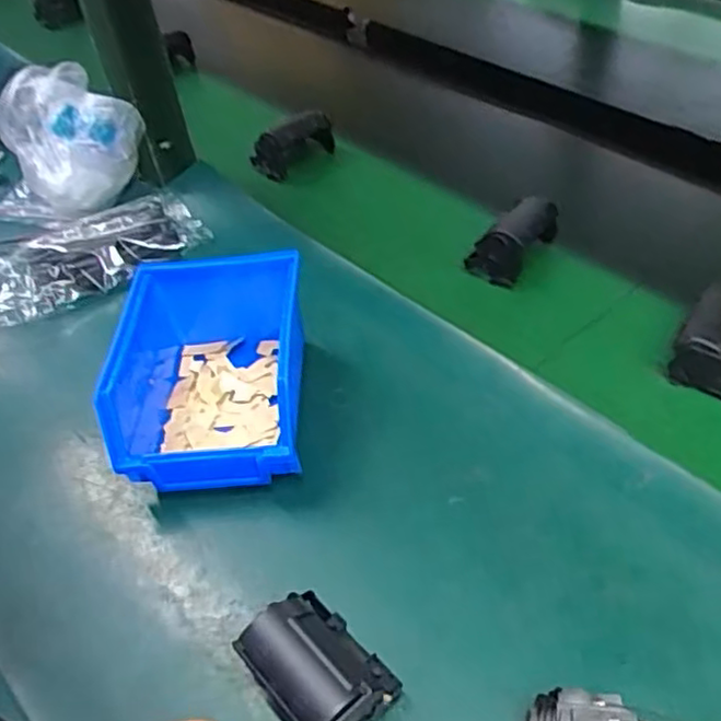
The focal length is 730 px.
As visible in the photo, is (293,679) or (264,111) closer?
(293,679)

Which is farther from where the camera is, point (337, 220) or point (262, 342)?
point (337, 220)

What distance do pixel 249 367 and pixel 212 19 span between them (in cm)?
75.6

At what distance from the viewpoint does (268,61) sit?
1046 millimetres

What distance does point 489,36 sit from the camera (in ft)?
3.01

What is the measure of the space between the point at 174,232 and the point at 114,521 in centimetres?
26.6

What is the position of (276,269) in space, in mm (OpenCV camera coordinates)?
(-54, -58, 483)

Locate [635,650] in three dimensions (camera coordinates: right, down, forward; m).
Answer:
(0.136, 0.143, 0.347)

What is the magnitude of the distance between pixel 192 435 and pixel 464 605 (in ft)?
0.67

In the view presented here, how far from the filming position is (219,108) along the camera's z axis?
902 mm

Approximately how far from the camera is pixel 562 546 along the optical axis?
39.1cm

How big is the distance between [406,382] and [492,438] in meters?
0.07

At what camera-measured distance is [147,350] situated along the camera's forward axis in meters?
0.52

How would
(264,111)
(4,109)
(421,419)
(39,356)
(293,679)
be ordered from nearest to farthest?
(293,679), (421,419), (39,356), (4,109), (264,111)

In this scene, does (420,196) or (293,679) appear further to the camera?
(420,196)

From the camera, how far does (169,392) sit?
50.0 cm

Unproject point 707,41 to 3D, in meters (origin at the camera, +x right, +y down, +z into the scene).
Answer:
(0.391, -0.359, 0.824)

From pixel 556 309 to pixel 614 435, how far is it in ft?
0.43

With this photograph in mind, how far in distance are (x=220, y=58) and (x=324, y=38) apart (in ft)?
0.63

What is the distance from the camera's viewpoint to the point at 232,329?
521mm

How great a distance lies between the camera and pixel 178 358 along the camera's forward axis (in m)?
0.53

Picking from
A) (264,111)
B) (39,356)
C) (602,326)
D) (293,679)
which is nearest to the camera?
(293,679)

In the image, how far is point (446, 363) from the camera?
1.605 ft
